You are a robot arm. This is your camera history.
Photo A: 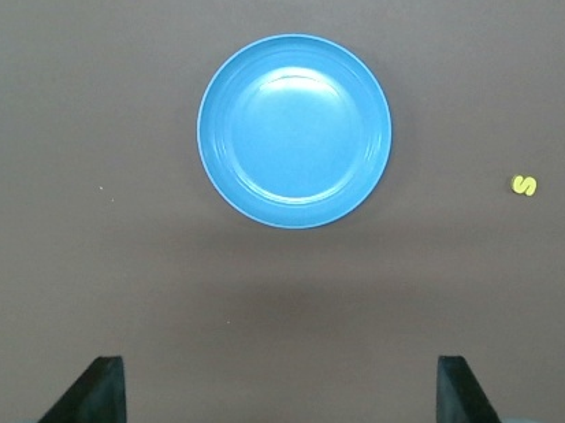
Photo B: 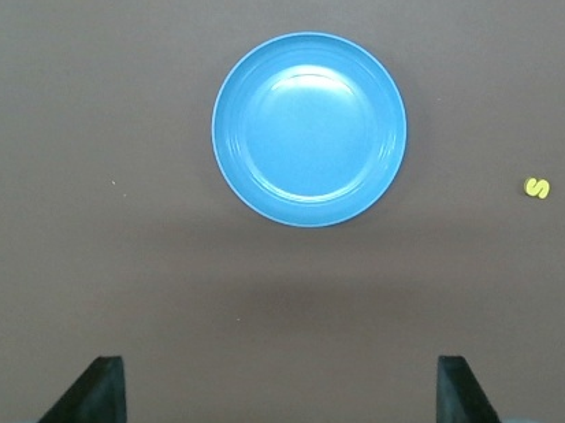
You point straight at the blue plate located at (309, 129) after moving 0.3 centimeters right and 6.7 centimeters up.
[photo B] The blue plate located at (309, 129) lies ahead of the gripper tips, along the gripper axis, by 39.8 centimeters.
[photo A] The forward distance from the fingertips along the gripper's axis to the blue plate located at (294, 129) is 39.8 centimeters.
